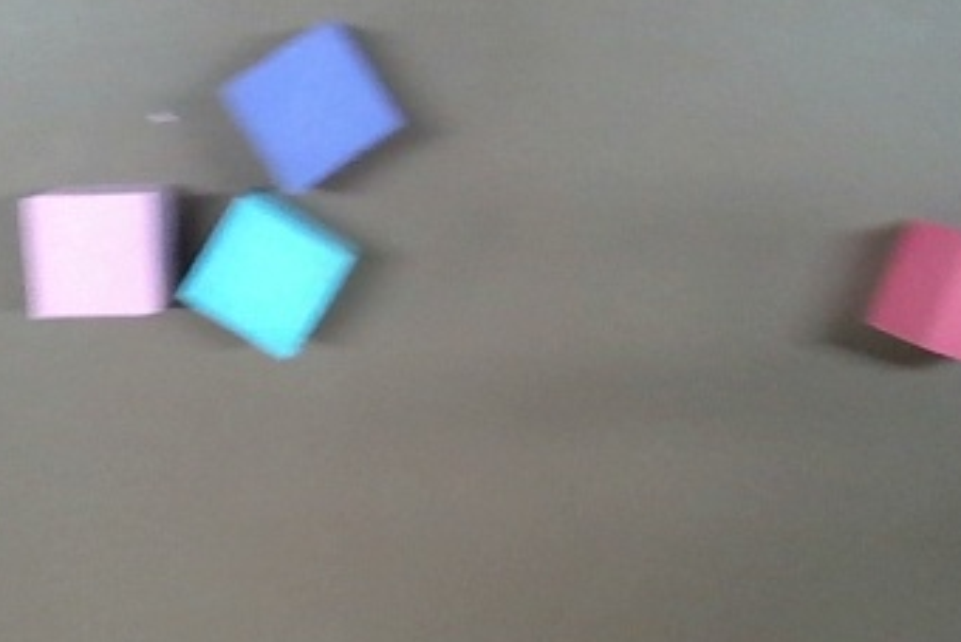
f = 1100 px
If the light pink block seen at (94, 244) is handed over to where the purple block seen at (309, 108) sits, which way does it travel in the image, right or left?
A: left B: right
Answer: B
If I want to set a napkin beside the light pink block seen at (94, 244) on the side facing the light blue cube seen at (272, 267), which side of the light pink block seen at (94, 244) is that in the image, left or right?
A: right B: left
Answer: A
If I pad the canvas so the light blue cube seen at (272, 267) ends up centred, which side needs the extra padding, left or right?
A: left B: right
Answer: A
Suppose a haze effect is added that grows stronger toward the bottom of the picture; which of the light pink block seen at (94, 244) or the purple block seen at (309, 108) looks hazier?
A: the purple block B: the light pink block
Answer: B
